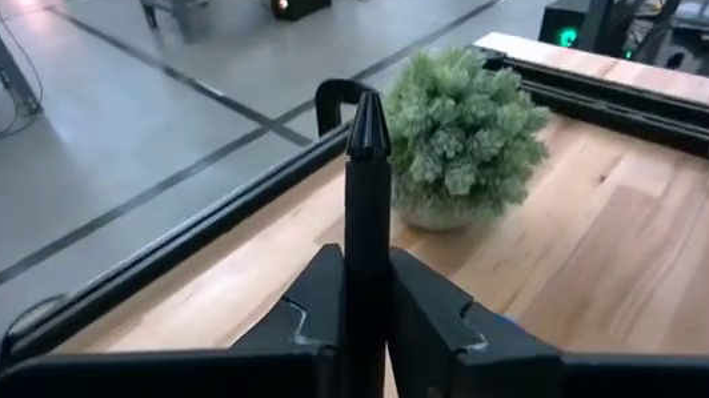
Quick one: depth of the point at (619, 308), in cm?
It's roughly 31.7 centimetres from the lens.

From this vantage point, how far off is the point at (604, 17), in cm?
I'd estimate 143.1 centimetres.

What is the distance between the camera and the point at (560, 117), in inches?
Estimated at 20.3 inches.

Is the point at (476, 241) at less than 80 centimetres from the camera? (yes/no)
Yes

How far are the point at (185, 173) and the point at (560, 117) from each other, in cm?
roughly 180.6 centimetres

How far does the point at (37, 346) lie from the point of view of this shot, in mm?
About 309 millimetres from the camera.

